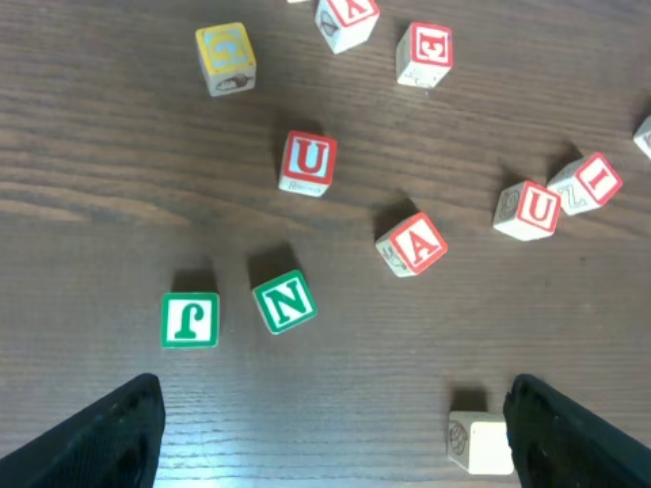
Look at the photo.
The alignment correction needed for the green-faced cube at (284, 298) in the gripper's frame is 0.027 metres to the left and 0.068 metres down.
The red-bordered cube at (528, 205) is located 0.250 metres from the end effector's fingertips.
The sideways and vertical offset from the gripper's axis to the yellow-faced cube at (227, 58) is 0.063 metres to the left and 0.056 metres up.
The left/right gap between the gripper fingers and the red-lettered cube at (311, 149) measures 0.012 metres to the left.
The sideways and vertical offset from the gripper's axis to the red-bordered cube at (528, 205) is 0.133 metres to the right and 0.035 metres down.
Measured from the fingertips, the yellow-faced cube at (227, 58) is 0.233 metres away.
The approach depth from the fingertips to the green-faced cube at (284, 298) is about 0.144 metres.
